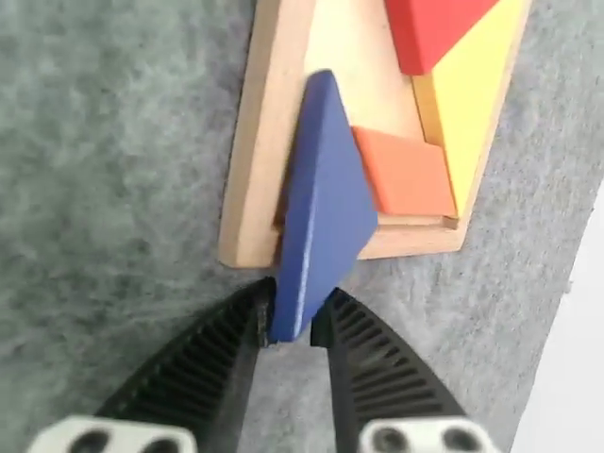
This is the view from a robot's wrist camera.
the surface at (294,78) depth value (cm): 10.6
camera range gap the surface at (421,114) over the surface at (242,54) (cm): 5.2
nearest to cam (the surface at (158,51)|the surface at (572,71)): surface at (158,51)
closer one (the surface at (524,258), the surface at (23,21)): surface at (23,21)
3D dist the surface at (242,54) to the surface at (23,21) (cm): 4.6
